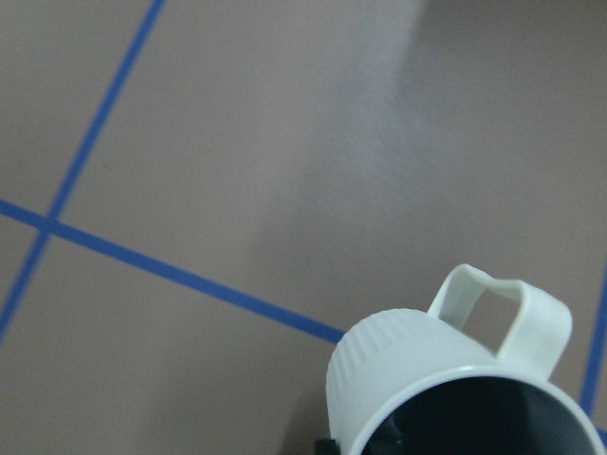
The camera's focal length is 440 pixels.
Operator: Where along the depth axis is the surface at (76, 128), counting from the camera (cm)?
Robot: 35.6 centimetres
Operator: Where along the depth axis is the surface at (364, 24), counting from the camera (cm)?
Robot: 36.7 centimetres
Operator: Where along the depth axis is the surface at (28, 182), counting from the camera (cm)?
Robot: 34.6 centimetres
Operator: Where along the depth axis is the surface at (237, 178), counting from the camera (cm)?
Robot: 33.9 centimetres
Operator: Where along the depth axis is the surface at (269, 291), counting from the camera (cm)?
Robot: 32.0 centimetres
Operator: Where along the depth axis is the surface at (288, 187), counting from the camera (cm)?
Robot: 33.7 centimetres
